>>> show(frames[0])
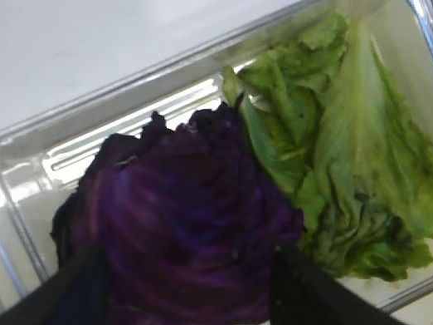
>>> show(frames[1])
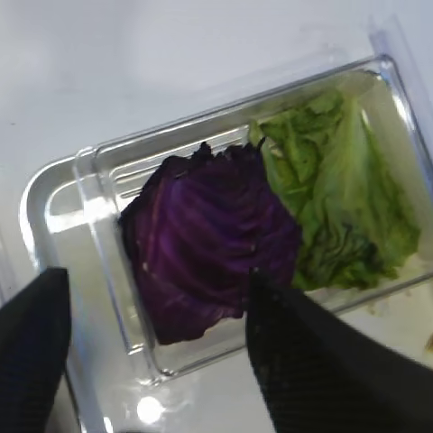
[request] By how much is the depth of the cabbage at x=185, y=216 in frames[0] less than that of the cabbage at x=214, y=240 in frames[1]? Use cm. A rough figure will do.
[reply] 9 cm.
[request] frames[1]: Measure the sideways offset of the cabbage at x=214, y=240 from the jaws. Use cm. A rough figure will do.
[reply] Right 3 cm.
